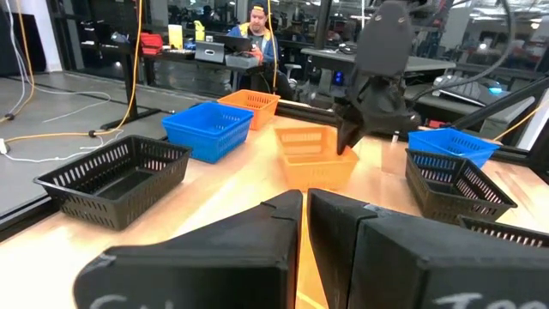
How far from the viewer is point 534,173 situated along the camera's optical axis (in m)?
0.64

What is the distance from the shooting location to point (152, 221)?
354 millimetres

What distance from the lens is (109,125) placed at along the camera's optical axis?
8.606 ft

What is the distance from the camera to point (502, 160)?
0.68 meters

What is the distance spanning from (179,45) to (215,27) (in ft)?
2.28

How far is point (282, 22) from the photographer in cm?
283.1

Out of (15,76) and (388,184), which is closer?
(388,184)

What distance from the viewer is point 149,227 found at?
345 mm

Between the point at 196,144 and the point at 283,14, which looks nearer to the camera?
the point at 196,144

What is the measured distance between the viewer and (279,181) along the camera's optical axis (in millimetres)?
483

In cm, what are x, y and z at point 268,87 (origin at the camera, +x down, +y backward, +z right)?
(-59.7, -244.1, -8.0)

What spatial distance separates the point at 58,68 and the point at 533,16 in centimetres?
537.4

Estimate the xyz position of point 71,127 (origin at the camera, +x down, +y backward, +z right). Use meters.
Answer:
(-0.261, -2.514, -1.881)

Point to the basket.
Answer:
(313, 159)

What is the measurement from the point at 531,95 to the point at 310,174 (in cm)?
59.0

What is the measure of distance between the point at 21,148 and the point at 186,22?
1879 millimetres

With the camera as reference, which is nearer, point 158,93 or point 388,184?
point 388,184

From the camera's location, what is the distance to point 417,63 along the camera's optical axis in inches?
45.76
